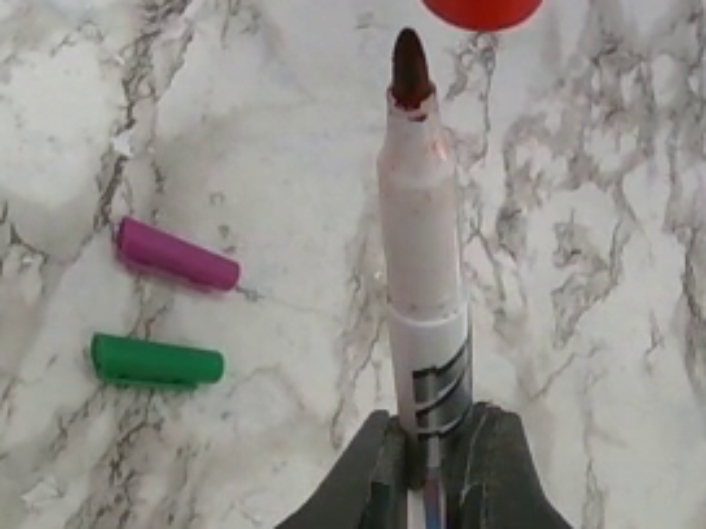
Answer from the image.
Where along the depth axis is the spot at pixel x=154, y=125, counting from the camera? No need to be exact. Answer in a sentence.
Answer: From the viewpoint of this photo, the spot at pixel x=154, y=125 is 373 millimetres away.
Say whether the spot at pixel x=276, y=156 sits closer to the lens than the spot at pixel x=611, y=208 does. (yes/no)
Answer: yes
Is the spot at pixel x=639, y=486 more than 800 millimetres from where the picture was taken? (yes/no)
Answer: no
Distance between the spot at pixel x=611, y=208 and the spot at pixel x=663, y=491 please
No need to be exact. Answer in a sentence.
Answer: Measured in 3D, the distance from the spot at pixel x=611, y=208 to the spot at pixel x=663, y=491 is 141 millimetres.
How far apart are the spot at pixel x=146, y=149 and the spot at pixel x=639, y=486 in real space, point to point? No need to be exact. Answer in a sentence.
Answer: The Euclidean distance from the spot at pixel x=146, y=149 to the spot at pixel x=639, y=486 measures 251 millimetres.
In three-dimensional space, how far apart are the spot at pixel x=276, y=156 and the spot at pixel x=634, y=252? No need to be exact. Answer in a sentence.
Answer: Going straight from the spot at pixel x=276, y=156 to the spot at pixel x=634, y=252 covers 197 millimetres.
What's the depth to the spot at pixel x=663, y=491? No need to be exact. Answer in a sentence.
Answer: The distance from the camera to the spot at pixel x=663, y=491 comes out to 443 millimetres.
